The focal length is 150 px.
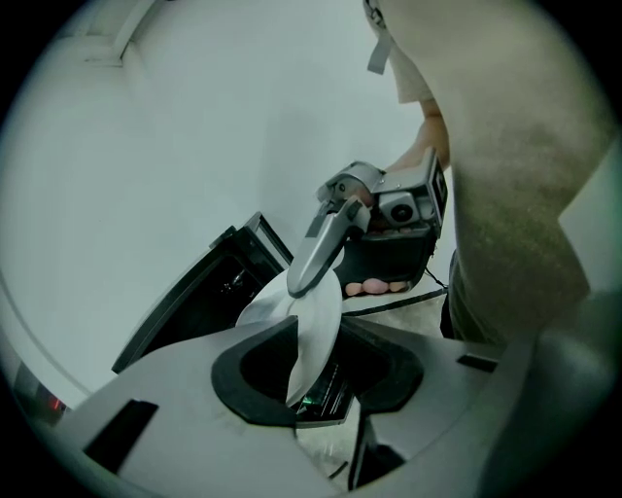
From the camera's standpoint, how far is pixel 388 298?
0.936 metres

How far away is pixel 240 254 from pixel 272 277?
3.66 inches

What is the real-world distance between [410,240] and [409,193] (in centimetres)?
4.4

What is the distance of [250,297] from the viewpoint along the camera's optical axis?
15.70 inches

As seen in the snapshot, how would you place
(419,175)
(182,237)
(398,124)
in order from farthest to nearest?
(182,237) > (398,124) > (419,175)

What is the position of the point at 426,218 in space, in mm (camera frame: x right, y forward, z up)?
(105, 116, 28)

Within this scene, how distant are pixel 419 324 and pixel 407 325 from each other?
0.266 feet

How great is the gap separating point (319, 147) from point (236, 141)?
0.349 metres

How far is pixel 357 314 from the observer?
1055mm

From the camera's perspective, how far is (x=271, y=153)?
0.518 meters

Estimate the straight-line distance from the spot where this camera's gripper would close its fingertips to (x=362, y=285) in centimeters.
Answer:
4.9

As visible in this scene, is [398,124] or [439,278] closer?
[398,124]

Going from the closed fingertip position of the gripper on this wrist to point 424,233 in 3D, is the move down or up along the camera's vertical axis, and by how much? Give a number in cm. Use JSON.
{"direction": "up", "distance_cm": 6.6}

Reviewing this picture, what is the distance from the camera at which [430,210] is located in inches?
4.34

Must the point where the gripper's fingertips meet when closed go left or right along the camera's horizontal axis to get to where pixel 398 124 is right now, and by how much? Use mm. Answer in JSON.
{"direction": "right", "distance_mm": 308}

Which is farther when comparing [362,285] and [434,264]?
[434,264]

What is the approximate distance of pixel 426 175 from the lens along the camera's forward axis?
0.317ft

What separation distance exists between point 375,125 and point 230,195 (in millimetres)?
682

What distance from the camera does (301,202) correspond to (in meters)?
0.616

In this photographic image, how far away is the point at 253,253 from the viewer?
30.9 cm

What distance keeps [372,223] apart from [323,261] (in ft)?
0.255

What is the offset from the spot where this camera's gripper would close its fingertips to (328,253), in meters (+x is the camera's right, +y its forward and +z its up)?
(0.006, 0.019, 0.049)

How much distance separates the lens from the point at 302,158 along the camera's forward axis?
1.707 ft

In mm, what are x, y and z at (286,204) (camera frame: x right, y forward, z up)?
(-120, 628, 191)

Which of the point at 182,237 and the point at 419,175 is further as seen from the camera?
the point at 182,237

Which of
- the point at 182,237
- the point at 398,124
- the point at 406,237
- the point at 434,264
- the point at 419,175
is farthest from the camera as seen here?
the point at 434,264

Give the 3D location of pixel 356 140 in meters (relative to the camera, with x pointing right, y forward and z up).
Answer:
(0.159, 0.461, 0.398)
